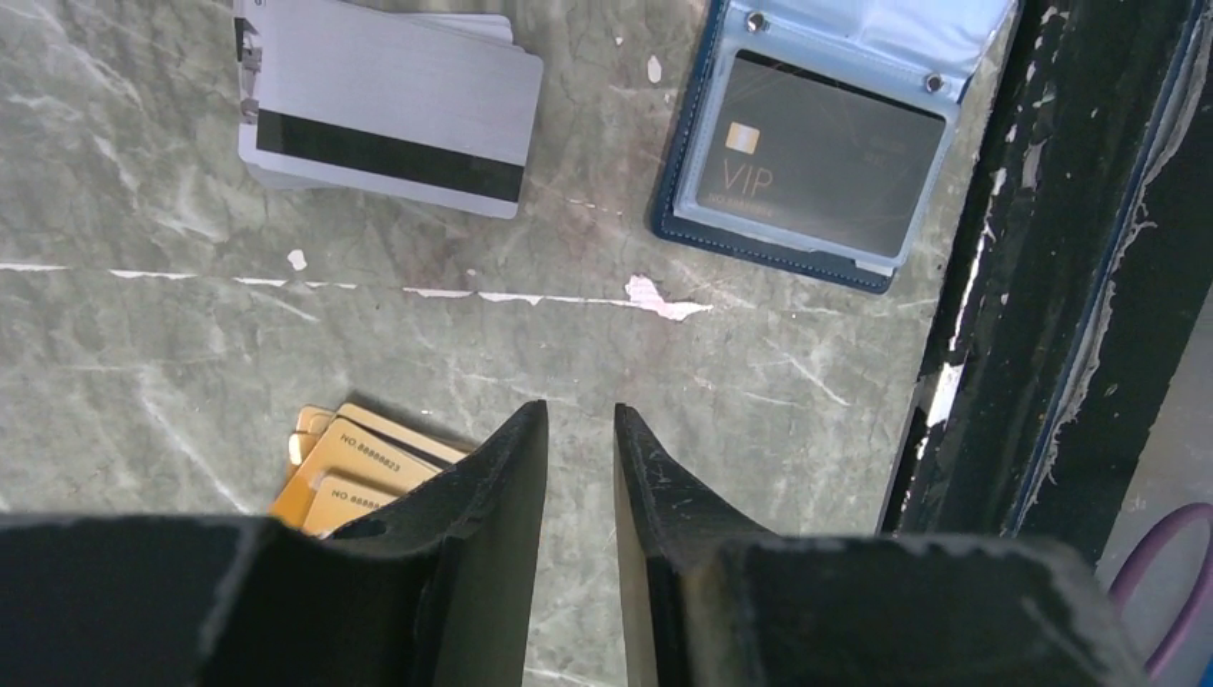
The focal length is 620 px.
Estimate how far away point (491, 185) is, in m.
0.212
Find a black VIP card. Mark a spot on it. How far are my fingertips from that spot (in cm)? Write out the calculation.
Where the fingertips would meet: at (579, 419), depth ≈ 14.9 cm
Black VIP card: at (823, 149), depth ≈ 22.0 cm
Forward = object depth - fingertip depth = 22.0 - 14.9 = 7.1 cm
Right of the fingertips ≈ 8.4 cm
Down from the fingertips ≈ -8.8 cm
Total distance = √(forward² + right² + down²) = √(7.1² + 8.4² + (-8.8)²) = 14.1 cm
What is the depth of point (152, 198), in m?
0.205
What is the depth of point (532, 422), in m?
0.127
